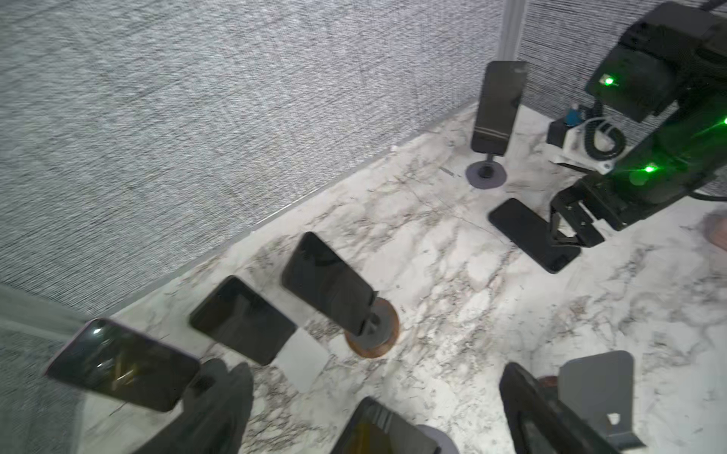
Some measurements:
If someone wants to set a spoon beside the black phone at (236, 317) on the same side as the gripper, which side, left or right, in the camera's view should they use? right
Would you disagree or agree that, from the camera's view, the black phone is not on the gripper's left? disagree
